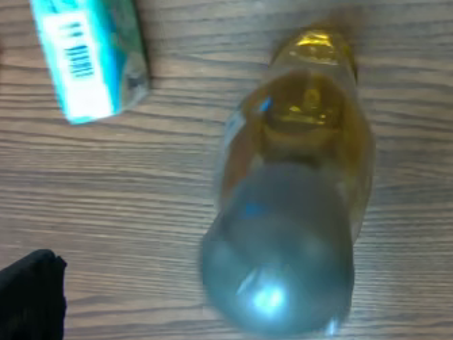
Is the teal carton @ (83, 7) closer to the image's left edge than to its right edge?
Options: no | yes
yes
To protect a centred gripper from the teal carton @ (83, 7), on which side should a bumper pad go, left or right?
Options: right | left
left
